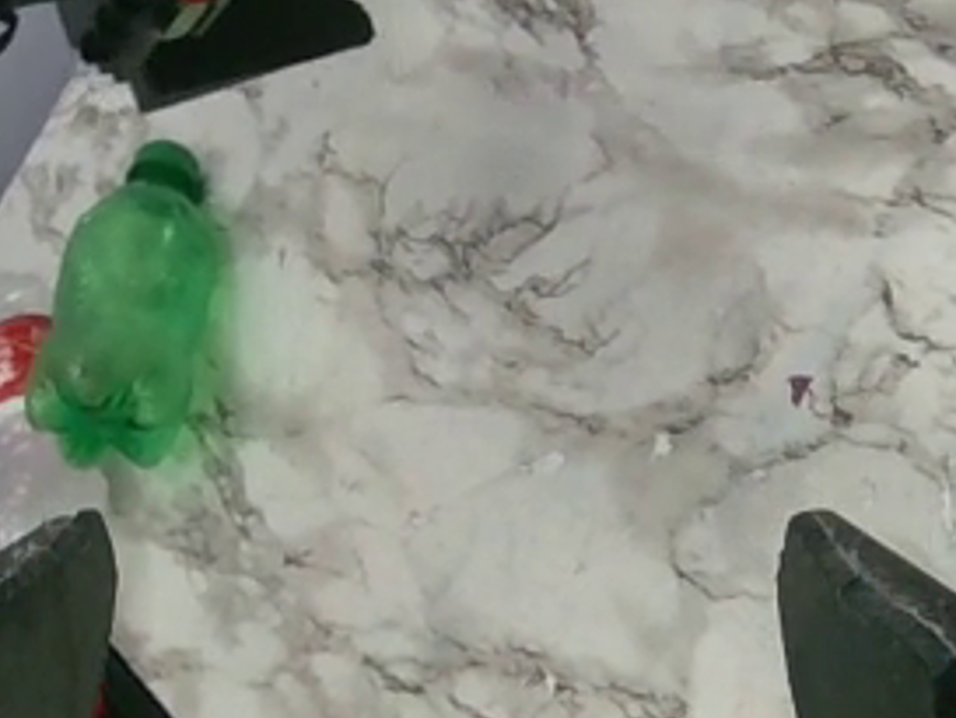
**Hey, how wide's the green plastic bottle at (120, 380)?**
About 6.3 cm.

